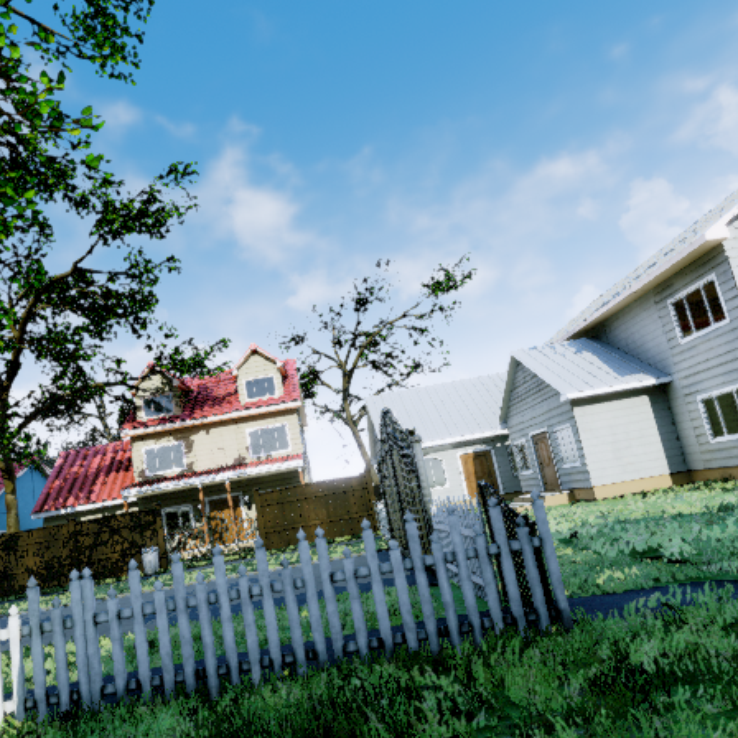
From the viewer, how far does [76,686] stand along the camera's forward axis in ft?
16.3

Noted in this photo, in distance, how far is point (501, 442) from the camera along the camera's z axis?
25516mm

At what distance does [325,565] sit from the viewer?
4347 mm

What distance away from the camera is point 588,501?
17369 millimetres

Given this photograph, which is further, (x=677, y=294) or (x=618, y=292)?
(x=618, y=292)

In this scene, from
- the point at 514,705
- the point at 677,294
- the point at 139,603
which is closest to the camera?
the point at 514,705

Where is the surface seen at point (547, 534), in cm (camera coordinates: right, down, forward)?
(150, 143, 457)

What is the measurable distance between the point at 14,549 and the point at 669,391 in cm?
2395

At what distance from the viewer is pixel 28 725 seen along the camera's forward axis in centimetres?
362

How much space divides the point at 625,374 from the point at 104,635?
655 inches

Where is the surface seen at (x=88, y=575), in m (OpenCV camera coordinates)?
(-2.43, 1.79, 4.17)

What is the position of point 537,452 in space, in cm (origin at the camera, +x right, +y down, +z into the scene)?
(635, 331, 2080)

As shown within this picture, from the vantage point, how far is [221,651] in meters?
5.58

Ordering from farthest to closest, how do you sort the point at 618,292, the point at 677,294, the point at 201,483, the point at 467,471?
the point at 467,471 → the point at 201,483 → the point at 618,292 → the point at 677,294

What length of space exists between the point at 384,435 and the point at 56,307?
18.7 metres

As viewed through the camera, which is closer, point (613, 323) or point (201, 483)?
point (613, 323)

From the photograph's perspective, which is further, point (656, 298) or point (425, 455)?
point (425, 455)

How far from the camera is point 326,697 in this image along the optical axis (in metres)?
2.86

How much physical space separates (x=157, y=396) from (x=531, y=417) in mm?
16725

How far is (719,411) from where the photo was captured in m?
15.9

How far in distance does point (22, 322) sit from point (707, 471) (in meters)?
24.8

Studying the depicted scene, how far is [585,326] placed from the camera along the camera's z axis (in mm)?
21094

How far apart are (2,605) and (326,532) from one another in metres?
11.5
